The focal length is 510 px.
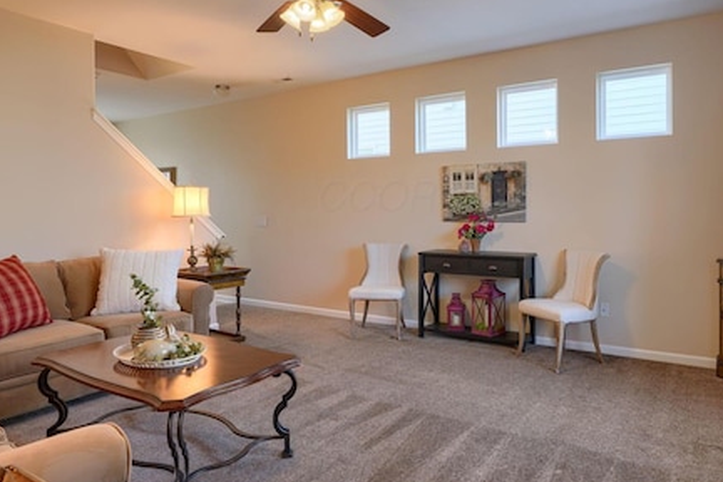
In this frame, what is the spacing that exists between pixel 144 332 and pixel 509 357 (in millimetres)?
2715

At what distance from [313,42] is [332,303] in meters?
2.93

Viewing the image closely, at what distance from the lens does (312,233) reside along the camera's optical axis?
20.1 feet

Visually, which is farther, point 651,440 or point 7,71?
point 7,71

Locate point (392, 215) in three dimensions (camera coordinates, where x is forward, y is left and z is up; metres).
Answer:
(5.42, -0.35, 0.29)

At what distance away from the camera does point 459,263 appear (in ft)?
15.0

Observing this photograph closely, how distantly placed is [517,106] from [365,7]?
178 cm

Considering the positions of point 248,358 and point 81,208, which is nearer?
point 248,358

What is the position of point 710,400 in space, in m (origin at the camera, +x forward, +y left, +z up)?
(3.07, -2.22, -1.02)

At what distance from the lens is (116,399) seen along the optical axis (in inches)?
143

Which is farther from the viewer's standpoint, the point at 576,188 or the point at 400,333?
the point at 400,333

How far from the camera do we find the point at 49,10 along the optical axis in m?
3.91

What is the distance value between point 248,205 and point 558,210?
4011 millimetres

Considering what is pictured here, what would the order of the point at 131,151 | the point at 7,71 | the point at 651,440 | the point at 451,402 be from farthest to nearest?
the point at 131,151 → the point at 7,71 → the point at 451,402 → the point at 651,440

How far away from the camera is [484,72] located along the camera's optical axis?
15.2 ft

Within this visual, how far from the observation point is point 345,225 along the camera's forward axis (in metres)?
5.82

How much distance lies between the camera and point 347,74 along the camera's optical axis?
5472 millimetres

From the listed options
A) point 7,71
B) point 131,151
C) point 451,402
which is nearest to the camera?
point 451,402

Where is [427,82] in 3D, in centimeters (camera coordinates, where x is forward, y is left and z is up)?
(504, -69, 163)

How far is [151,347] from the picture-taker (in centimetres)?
264

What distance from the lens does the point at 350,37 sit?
13.8 feet

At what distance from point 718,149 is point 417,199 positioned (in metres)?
2.74

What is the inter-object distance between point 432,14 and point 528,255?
217 cm
